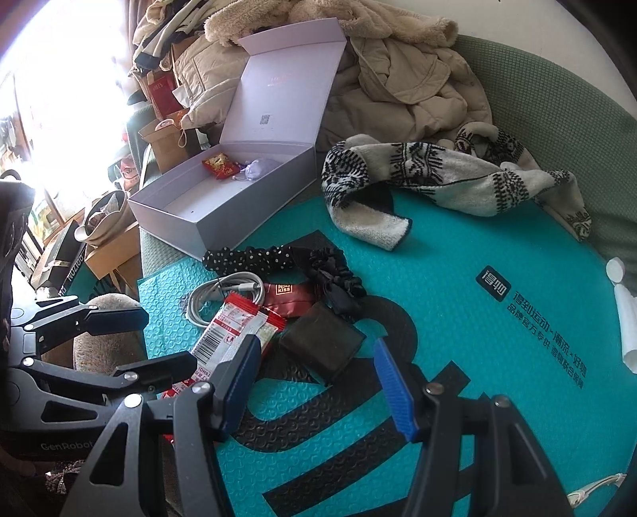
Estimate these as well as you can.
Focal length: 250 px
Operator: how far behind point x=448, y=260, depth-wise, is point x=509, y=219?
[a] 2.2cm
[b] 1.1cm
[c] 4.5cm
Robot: c
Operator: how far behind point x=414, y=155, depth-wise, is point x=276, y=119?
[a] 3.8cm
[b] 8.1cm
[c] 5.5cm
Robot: c
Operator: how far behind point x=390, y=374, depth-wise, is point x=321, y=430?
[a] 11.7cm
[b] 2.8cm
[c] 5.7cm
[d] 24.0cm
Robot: c
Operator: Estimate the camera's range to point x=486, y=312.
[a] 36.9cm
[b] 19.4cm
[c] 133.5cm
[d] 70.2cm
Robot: b
